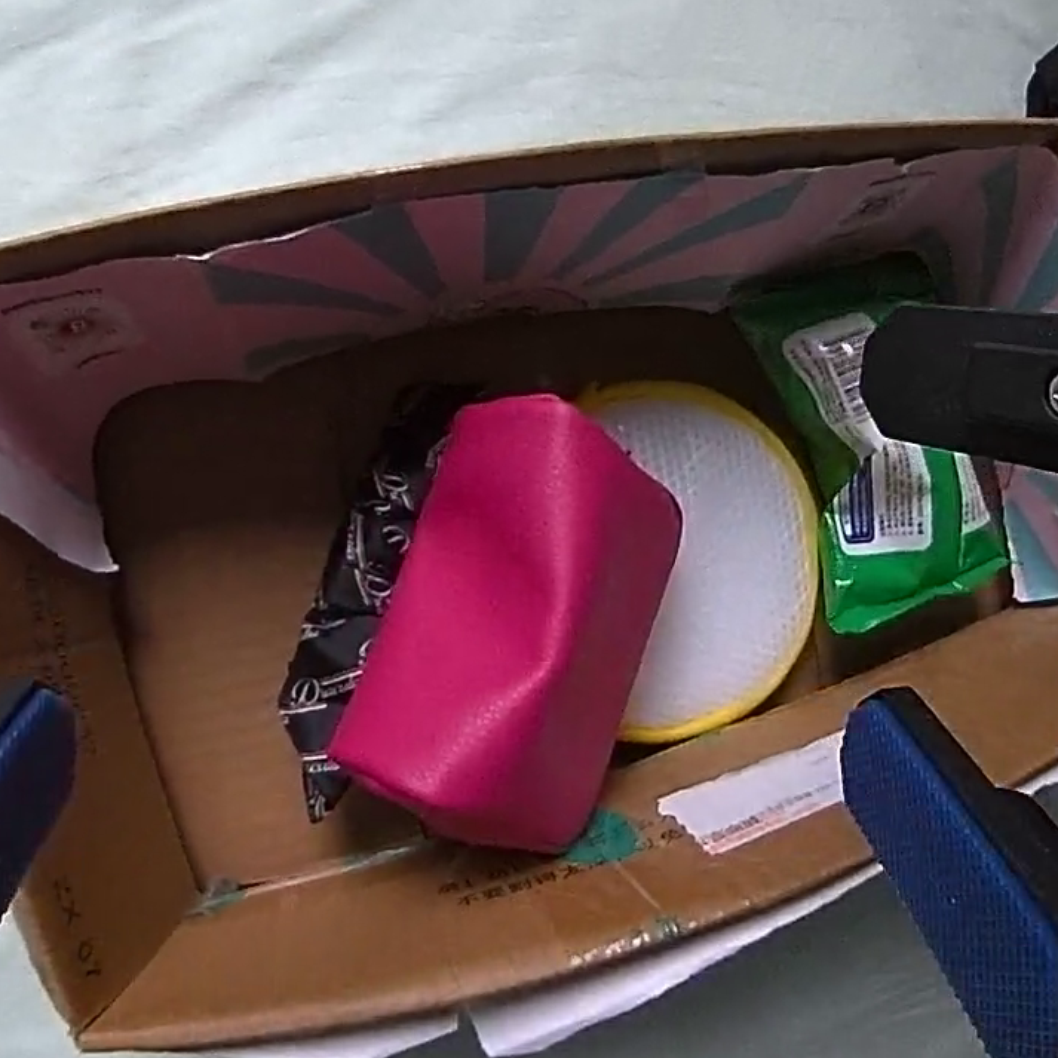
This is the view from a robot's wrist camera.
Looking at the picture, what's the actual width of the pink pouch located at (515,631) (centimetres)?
6.4
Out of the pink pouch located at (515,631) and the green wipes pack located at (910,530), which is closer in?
pink pouch
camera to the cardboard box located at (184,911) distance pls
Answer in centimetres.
22.5
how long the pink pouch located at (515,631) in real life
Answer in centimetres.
10.0
